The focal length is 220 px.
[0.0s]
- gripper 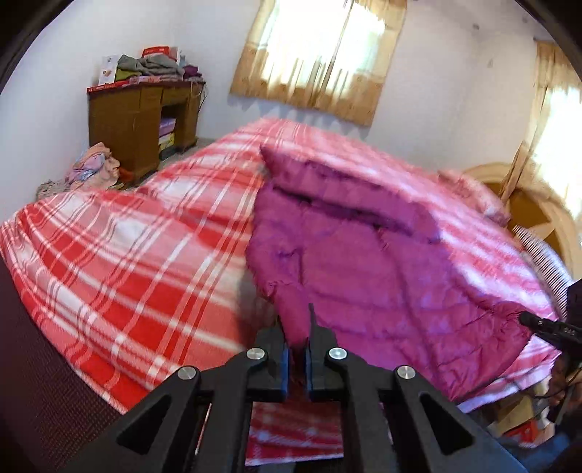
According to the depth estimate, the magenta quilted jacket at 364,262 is 316 mm from the camera.
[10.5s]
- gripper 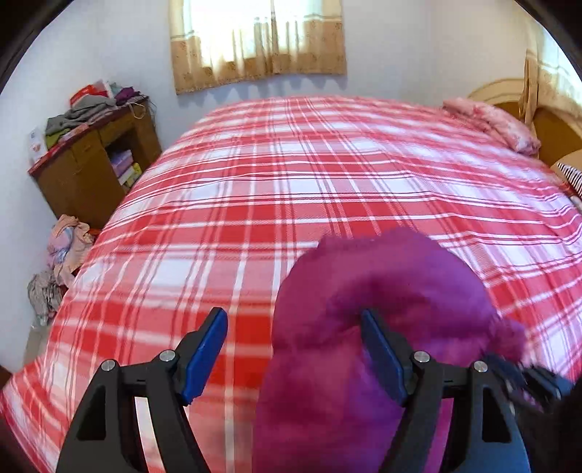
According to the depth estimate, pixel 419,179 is 350 mm from the camera.
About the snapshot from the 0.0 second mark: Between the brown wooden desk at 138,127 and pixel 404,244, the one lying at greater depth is the brown wooden desk at 138,127.
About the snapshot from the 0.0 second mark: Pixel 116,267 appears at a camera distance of 194 mm.
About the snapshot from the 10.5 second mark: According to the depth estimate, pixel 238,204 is 317 mm from the camera.
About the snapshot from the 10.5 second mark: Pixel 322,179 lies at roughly 358 mm from the camera.
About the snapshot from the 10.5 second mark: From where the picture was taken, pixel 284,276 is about 225 mm away.
